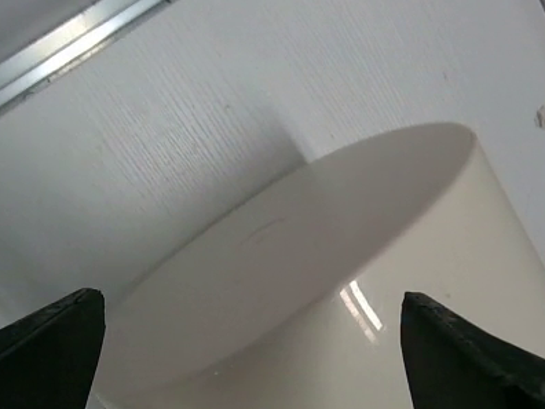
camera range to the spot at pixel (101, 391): 23.0 cm
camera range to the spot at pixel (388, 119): 46.8 cm
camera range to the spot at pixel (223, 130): 42.0 cm
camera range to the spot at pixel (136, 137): 39.7 cm
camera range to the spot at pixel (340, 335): 18.1 cm
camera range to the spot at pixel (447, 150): 24.3 cm
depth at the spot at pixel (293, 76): 43.8 cm
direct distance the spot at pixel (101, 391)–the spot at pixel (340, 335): 11.6 cm
